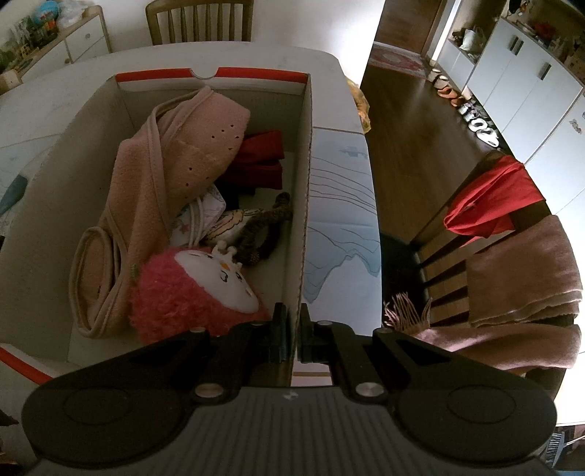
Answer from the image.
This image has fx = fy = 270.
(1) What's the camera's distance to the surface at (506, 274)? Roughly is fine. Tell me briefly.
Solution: The distance from the camera to the surface at (506, 274) is 0.33 metres.
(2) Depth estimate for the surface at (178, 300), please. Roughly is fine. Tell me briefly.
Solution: The distance between the lens and the surface at (178, 300) is 0.13 metres.
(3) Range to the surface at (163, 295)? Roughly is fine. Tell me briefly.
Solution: The z-distance from the camera to the surface at (163, 295) is 0.13 metres.
